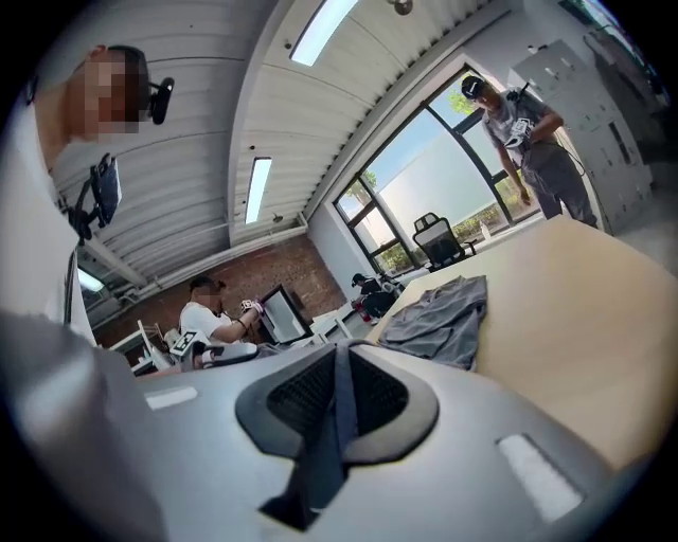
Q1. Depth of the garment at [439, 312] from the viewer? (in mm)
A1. about 502 mm

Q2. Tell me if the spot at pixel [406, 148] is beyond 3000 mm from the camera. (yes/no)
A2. no

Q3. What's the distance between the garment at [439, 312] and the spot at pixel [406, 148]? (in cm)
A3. about 267.7 cm

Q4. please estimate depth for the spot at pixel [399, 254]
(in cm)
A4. about 297.3 cm

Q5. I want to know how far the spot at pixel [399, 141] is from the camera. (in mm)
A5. about 2101 mm

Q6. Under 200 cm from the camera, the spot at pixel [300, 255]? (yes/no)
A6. no

